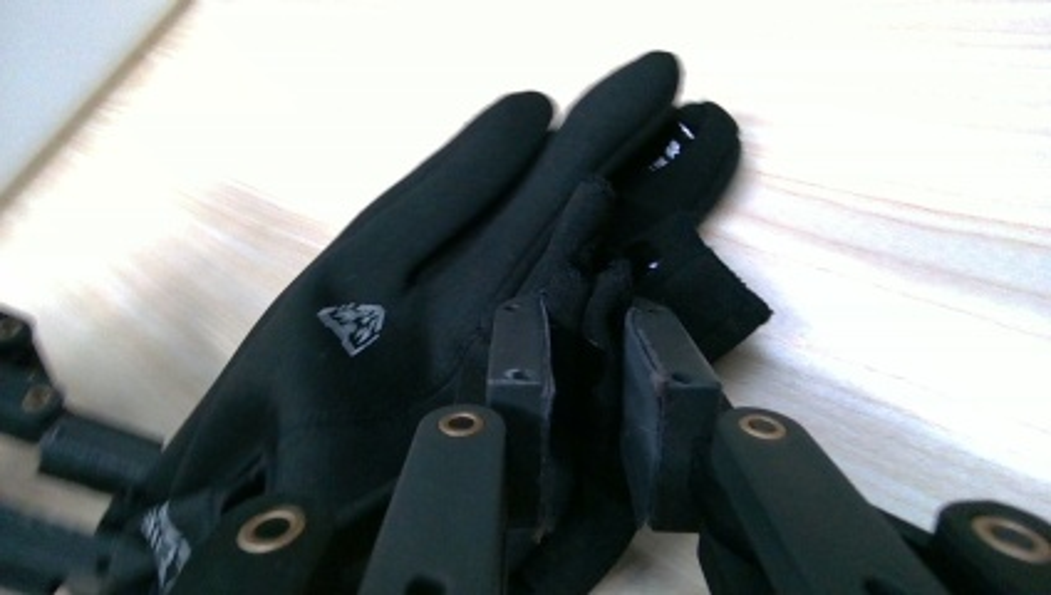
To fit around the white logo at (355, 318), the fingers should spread 1.1cm.
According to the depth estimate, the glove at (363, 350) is 13.1cm from the camera.
